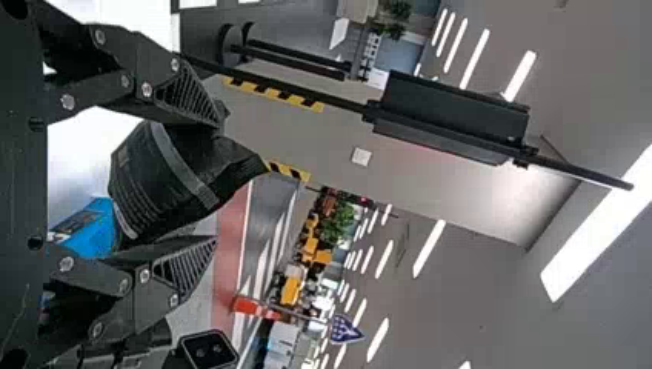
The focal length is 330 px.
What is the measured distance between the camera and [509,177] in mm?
2442

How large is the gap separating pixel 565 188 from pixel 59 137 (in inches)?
112.70

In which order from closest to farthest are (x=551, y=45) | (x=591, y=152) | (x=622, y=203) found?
(x=622, y=203), (x=591, y=152), (x=551, y=45)

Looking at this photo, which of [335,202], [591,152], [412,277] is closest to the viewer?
[591,152]

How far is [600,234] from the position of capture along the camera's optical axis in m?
1.984

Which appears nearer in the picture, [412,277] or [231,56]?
[231,56]

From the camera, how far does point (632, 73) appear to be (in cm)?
218.0

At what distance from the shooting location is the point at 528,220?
8.425 feet

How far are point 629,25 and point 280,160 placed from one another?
272.8 centimetres

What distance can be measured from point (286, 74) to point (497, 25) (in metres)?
4.510

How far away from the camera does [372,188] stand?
2700 mm

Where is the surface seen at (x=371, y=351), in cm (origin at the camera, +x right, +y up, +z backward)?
(81.5, -306.1, -601.8)

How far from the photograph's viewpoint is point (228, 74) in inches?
66.37

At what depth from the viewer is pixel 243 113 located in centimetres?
260.0

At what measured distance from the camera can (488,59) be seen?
5392 mm

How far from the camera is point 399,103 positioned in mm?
1644

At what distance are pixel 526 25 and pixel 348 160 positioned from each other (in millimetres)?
3449

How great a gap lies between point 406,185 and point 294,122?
1.006 metres

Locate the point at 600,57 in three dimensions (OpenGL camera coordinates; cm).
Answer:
(212.1, 97.4, -255.1)

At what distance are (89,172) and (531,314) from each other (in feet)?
9.291

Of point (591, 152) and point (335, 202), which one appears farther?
point (335, 202)

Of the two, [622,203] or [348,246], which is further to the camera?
[348,246]

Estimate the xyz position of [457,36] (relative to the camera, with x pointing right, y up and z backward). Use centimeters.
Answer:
(323.1, 363.7, -815.7)
